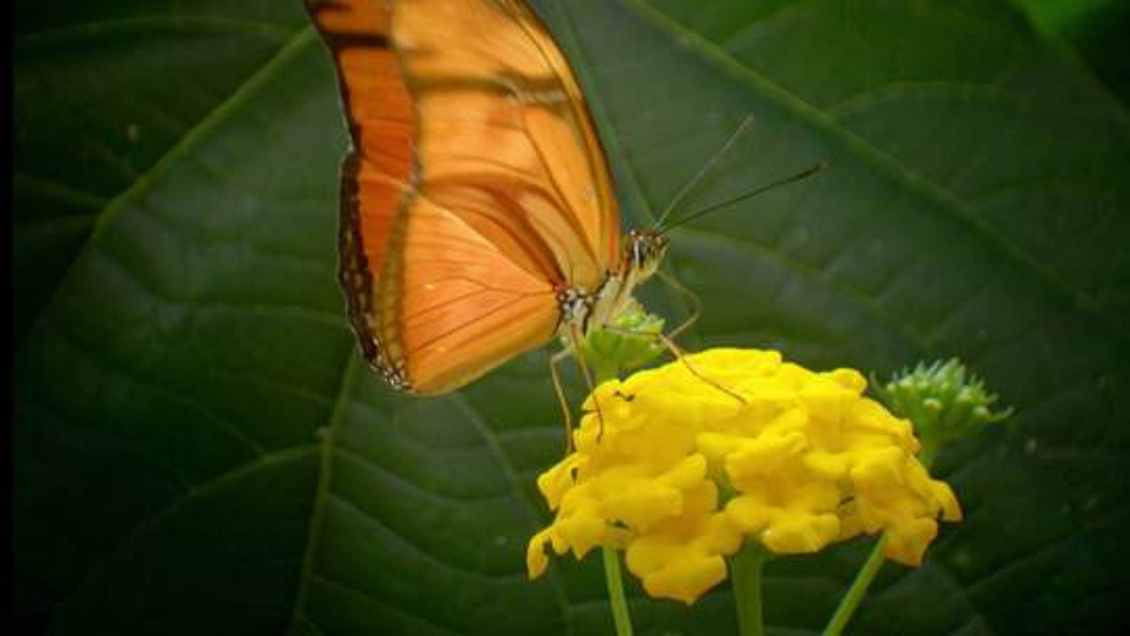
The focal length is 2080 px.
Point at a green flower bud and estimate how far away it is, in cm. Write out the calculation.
Location: (940, 402)
Edge pixels: (871, 383), (1007, 417)
Size in pixels = sqrt((1007 - 871)**2 + (417 - 383)**2) = 140 px
Actual size ~ 1.2 cm
Distance = focal length * actual size / size in pixels = 2080 * 1.2 / 140 = 17.8 cm
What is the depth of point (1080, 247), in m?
0.230
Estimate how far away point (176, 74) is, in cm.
23.4
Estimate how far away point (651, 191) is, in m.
0.231
